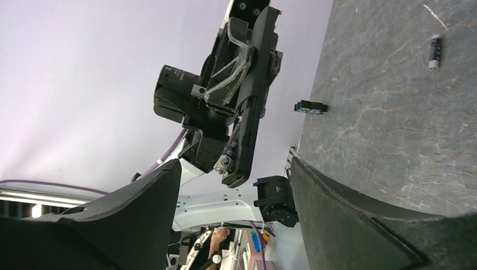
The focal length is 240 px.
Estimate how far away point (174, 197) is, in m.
0.13
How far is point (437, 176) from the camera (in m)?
0.28
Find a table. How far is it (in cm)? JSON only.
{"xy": [394, 146], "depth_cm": 35.3}
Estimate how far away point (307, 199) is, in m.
0.11
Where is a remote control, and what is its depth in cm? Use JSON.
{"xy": [251, 109], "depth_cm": 15.9}
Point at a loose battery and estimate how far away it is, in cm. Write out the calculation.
Position in the image: (433, 51)
Edge pixels: (434, 68), (437, 35)
Apparent span = sqrt((437 - 434)^2 + (68 - 35)^2) = 33 px
Physical span ≈ 4.3 cm
Distance from the camera = focal length * physical span / apparent span = 240 * 4.3 / 33 = 31.3 cm
